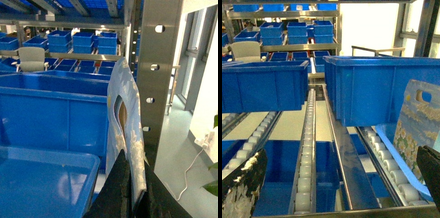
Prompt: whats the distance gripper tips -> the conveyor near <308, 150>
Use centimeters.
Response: The distance from the fingertips to the conveyor near <308, 150> is 33 centimetres.

